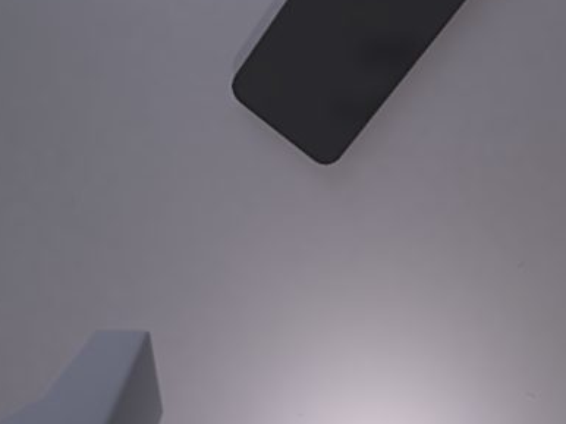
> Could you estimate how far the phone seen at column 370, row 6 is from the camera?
Roughly 27.8 cm.
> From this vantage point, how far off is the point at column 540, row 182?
Roughly 29.3 cm.
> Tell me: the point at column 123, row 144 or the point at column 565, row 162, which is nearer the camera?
The point at column 565, row 162.
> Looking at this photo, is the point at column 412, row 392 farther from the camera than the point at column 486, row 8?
Yes.
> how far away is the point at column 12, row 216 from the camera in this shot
Roughly 36.0 cm.
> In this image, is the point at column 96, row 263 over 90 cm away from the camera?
No.
